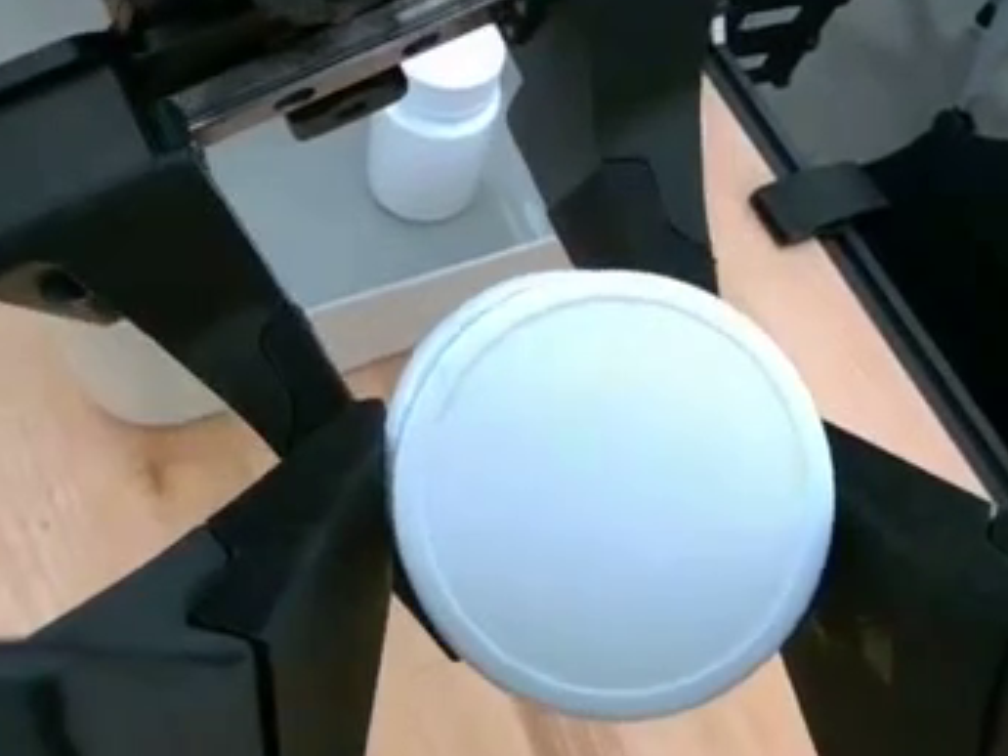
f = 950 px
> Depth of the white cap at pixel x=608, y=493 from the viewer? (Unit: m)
0.075 m.
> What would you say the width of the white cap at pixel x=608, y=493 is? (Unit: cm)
3.8 cm.
